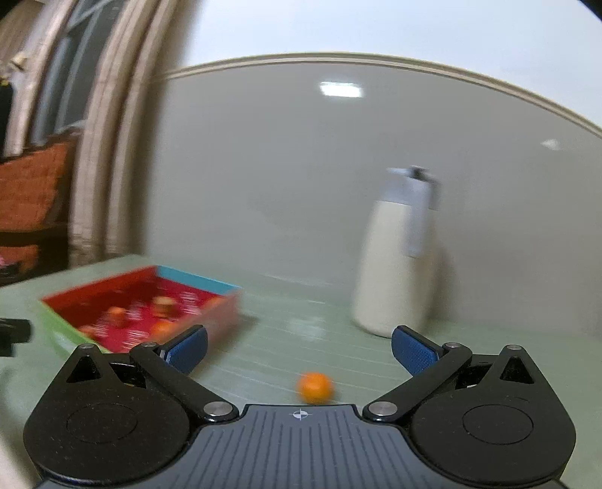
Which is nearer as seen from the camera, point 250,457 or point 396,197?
point 250,457

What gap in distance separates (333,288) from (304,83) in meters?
0.46

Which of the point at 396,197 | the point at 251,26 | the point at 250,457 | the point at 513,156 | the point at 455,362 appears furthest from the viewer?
the point at 251,26

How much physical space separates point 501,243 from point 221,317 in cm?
53.9

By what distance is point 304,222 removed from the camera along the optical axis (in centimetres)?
58.4

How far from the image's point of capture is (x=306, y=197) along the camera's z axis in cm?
57.6

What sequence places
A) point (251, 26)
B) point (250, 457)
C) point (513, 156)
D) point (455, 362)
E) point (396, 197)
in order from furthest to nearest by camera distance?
point (251, 26) > point (513, 156) > point (396, 197) > point (455, 362) > point (250, 457)

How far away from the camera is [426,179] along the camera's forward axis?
1.196ft

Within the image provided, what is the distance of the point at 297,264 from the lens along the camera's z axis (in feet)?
1.97

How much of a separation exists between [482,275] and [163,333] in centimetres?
56.3

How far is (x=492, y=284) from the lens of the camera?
1.592 feet

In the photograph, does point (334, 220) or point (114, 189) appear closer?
point (334, 220)

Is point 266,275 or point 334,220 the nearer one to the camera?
point 334,220

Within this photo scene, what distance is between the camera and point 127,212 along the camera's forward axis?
26.35 inches

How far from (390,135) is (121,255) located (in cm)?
73.6

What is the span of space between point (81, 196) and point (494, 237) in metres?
1.02

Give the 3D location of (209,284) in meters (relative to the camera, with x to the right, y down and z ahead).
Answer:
(-0.136, 0.037, 0.408)

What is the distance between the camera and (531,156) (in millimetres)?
421

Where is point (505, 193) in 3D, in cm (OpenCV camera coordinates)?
(42.2, -13.4, 45.4)

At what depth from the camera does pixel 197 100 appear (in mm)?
620

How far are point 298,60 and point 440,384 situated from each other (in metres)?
0.69

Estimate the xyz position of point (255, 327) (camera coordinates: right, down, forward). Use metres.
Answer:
(-0.065, 0.101, 0.404)

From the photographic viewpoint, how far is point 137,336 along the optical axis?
0.31 metres
